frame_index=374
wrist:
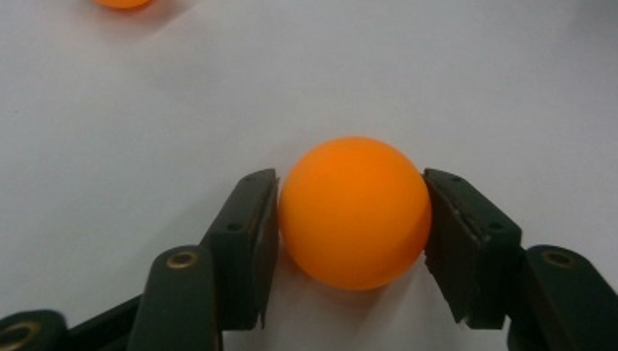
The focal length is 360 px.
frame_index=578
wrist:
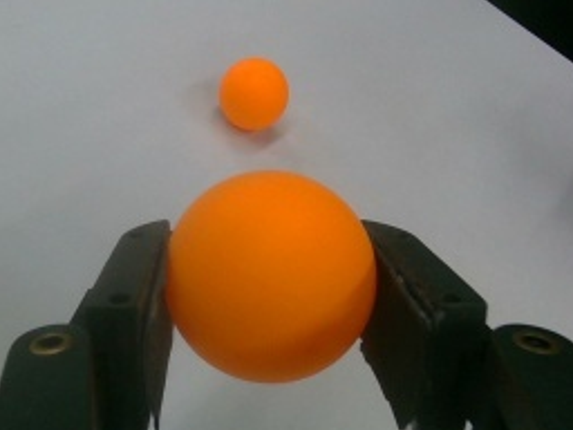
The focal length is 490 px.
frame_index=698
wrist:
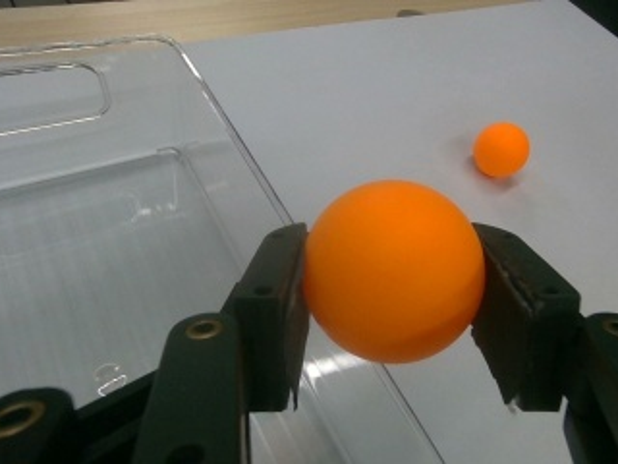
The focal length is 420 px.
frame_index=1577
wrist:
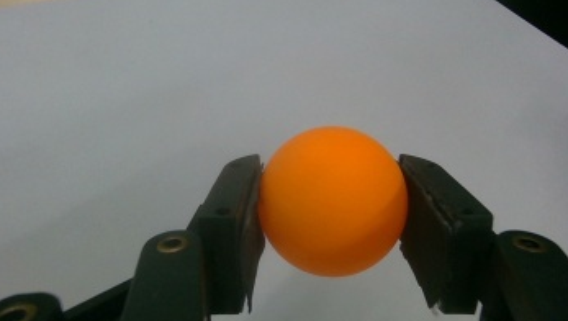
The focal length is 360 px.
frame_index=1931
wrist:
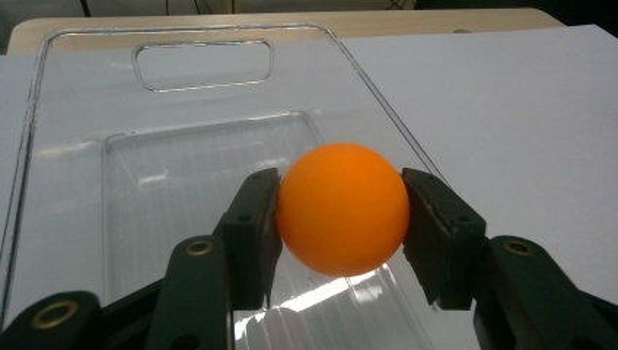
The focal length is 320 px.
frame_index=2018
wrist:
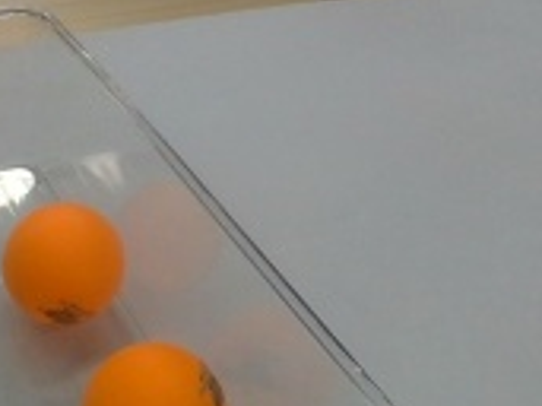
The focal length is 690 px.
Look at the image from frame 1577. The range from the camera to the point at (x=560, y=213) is 25.5 centimeters.
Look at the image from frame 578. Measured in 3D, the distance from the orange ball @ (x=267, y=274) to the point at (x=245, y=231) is 0.7 centimeters.
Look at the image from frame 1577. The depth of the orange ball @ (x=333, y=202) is 7.3 centimeters.
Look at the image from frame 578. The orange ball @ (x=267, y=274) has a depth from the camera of 6.7 centimeters.
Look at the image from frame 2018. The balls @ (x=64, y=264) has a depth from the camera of 20.9 centimeters.
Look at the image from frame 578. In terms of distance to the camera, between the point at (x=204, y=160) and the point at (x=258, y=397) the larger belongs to the point at (x=204, y=160).
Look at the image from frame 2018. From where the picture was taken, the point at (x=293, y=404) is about 23.8 centimeters away.
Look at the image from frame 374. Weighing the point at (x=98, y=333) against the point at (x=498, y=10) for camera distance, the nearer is the point at (x=98, y=333).
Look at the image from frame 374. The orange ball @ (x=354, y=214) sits 7.0 centimeters from the camera.
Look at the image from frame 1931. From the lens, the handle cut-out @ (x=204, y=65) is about 28.4 centimeters away.
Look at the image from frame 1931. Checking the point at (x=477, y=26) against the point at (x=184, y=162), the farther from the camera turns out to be the point at (x=477, y=26).
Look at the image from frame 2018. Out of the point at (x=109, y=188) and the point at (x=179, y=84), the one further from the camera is the point at (x=179, y=84).
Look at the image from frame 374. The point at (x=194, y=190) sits 11.7 centimeters from the camera.
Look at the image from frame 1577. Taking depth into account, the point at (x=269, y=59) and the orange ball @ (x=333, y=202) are 22.3 centimeters apart.
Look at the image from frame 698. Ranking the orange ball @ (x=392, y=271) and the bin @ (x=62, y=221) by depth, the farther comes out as the bin.
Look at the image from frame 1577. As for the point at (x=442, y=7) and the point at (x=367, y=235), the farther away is the point at (x=442, y=7).
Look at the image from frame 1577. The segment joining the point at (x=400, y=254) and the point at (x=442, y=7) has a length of 32.0 centimeters.
